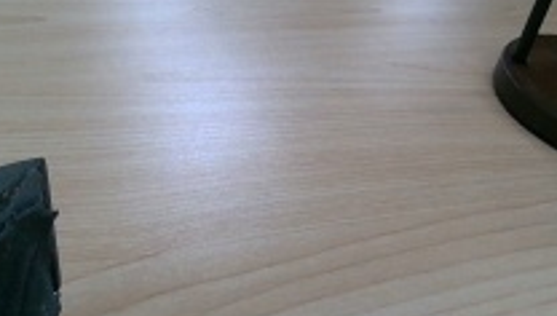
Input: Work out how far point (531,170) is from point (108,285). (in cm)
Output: 16.4 cm
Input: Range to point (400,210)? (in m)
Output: 0.195 m
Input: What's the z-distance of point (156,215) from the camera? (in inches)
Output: 6.9 in
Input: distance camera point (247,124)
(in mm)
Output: 221 mm
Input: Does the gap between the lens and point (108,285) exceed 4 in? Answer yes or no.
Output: yes
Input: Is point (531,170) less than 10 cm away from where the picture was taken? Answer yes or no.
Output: no
